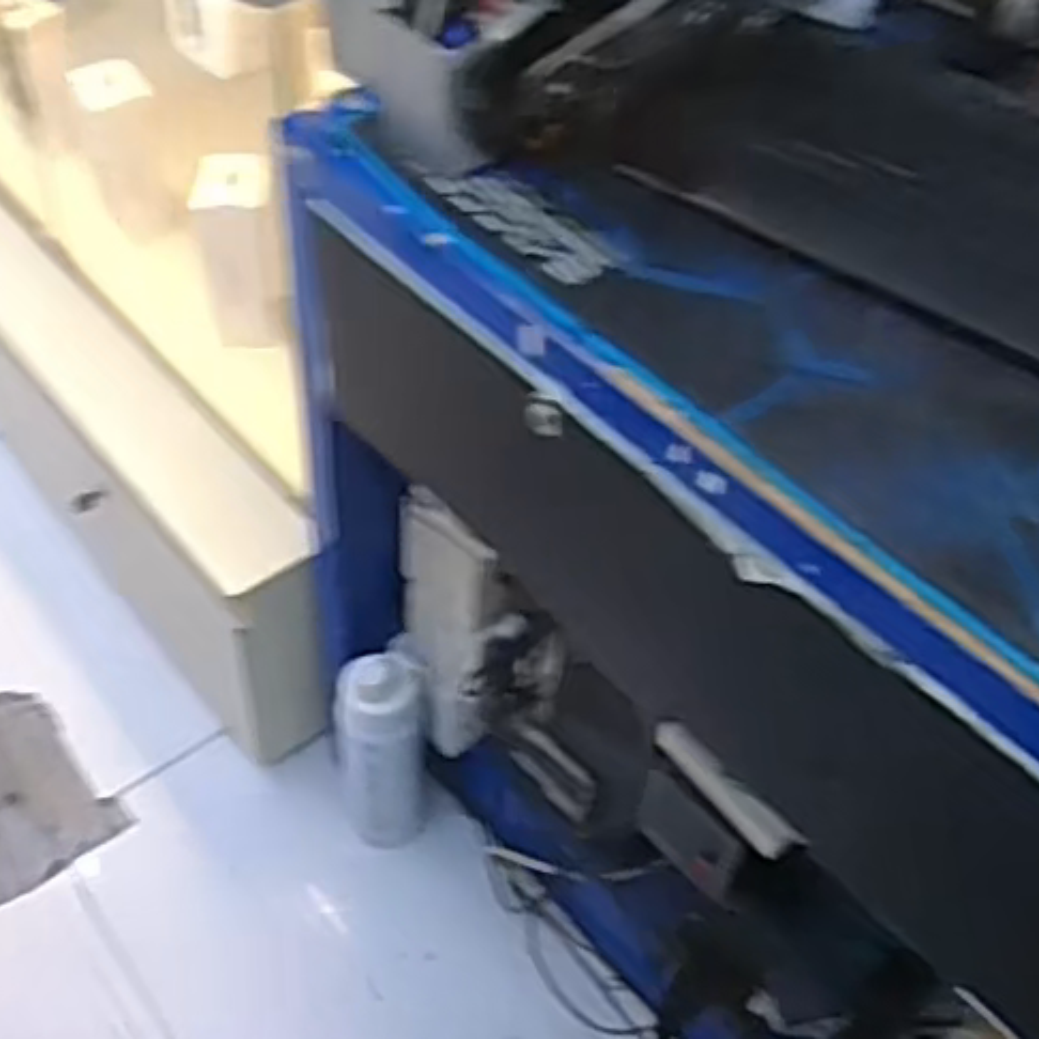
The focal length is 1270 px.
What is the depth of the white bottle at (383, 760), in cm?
124.8
